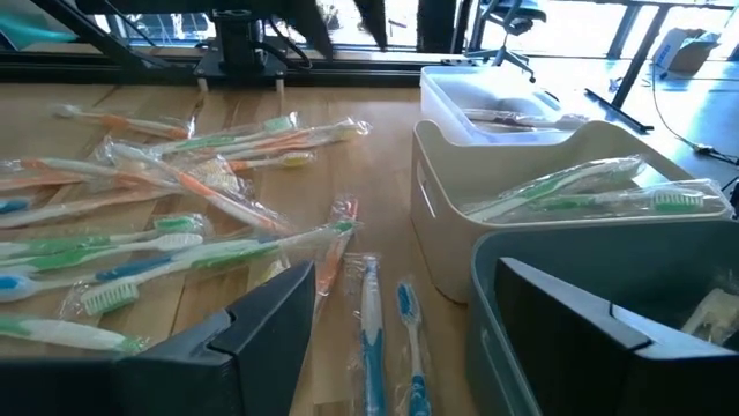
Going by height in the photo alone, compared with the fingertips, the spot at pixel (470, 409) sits lower.
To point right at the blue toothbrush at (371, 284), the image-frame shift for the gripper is down.
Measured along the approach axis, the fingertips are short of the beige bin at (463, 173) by 24.0cm.
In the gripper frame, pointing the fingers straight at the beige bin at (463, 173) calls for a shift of 6.9cm to the right and 3.7cm down.
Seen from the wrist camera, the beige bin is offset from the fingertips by 6.9cm to the right.
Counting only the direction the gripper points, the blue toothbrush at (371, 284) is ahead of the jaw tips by 13.5cm.
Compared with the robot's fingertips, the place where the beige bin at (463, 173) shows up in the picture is higher.
